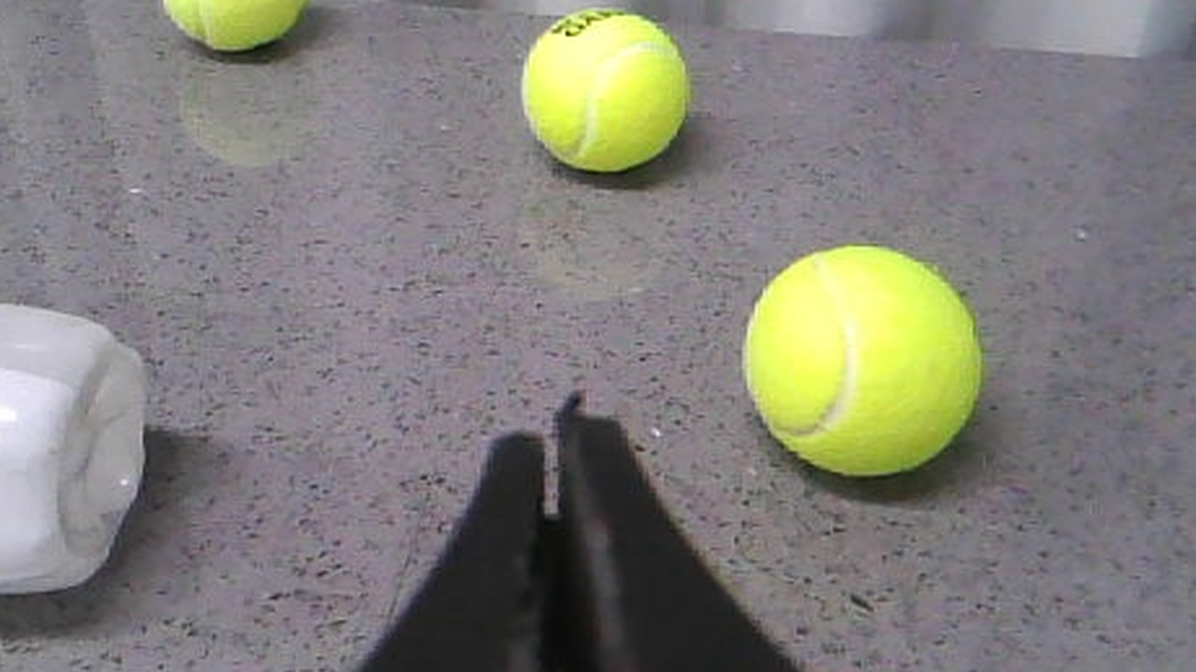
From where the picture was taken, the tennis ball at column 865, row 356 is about 353 millimeters away.
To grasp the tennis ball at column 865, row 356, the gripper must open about 66 millimeters.
